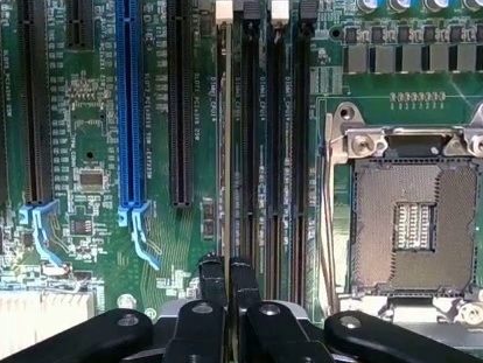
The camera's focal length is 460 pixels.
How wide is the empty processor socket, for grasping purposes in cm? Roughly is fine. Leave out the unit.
5
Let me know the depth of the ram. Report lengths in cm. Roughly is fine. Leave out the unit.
18
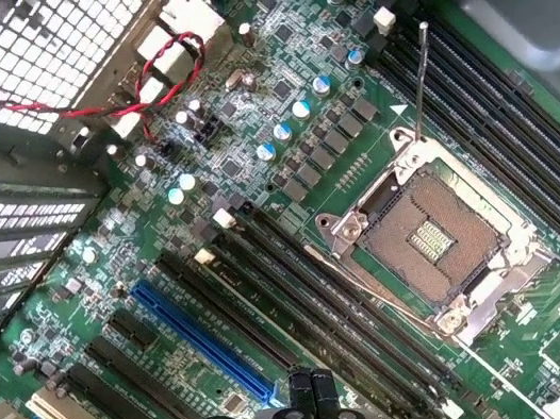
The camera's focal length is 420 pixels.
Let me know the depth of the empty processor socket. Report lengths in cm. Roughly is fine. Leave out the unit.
21
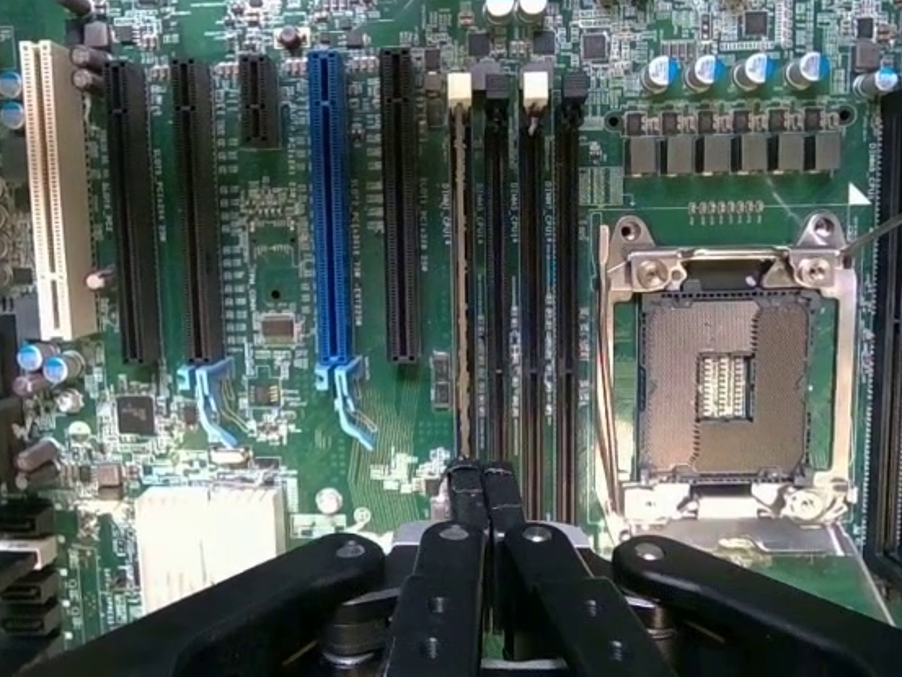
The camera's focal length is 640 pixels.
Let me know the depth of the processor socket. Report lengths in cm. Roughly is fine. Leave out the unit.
19
